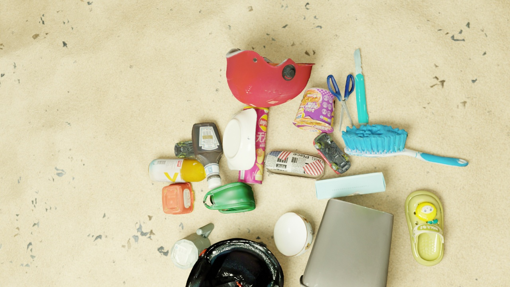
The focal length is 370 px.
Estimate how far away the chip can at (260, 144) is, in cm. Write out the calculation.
Edges: (256, 107), (249, 183)
Real span across the line of sight ≈ 21.2 cm
Apparent span = √((256 − 249)² + (183 − 107)²) = 76 px
Depth = focal length × real span ÷ apparent span = 370 × 21.2 ÷ 76 = 103.2 cm
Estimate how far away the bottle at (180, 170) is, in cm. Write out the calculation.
Edges: (148, 170), (204, 170)
Real span across the line of sight ≈ 16.2 cm
Apparent span = 204 − 148 = 56 px
Depth = focal length × real span ÷ apparent span = 370 × 16.2 ÷ 56 = 107.0 cm
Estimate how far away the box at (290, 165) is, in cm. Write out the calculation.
Edges: (264, 160), (324, 168)
Real span across the line of sight ≈ 16.3 cm
Apparent span = √((324 − 264)² + (168 − 160)²) = 61 px
Depth = focal length × real span ÷ apparent span = 370 × 16.3 ÷ 61 = 98.9 cm
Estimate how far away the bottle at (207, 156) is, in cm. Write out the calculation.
Edges: (203, 122), (213, 188)
Real span across the line of sight ≈ 18.5 cm
Apparent span = √((213 − 203)² + (188 − 122)²) = 67 px
Depth = focal length × real span ÷ apparent span = 370 × 18.5 ÷ 67 = 102.2 cm
